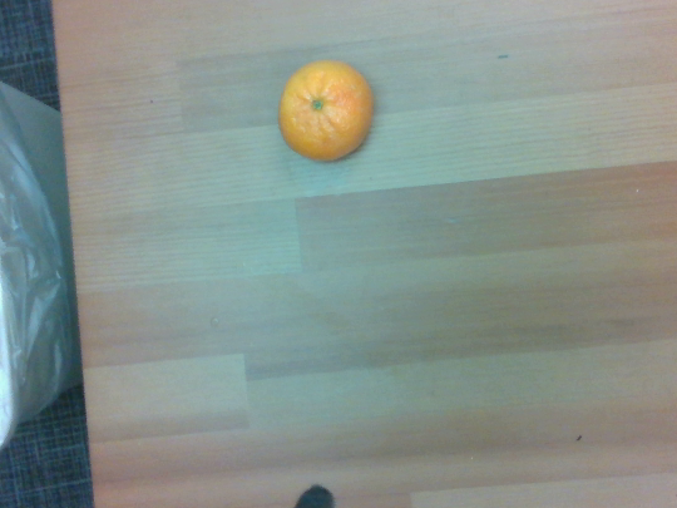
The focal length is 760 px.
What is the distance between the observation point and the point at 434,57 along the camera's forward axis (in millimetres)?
438

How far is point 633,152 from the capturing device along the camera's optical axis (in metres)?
0.429

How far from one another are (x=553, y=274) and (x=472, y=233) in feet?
0.170

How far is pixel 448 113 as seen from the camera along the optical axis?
1.436 feet

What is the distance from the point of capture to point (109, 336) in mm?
451

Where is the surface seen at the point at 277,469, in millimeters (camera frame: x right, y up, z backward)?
(-35, -124, -445)

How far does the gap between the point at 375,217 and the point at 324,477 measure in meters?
0.152

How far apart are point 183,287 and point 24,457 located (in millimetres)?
824

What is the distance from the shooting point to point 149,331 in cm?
44.9

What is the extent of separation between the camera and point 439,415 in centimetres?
43.9

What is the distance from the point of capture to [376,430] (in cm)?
44.2

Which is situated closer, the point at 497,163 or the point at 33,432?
the point at 497,163

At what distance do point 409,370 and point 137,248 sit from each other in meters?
0.173

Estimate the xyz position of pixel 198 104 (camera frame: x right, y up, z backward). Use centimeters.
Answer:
(-8.1, 8.7, -44.4)

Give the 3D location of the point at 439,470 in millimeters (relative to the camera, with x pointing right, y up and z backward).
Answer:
(58, -124, -439)

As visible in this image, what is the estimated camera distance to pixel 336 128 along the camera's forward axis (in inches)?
16.13

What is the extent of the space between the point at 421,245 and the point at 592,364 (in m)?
0.118

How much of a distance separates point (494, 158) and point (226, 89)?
0.527 ft

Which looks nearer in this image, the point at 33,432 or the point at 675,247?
the point at 675,247

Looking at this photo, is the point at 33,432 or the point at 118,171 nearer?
the point at 118,171

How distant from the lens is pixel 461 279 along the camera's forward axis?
0.437m
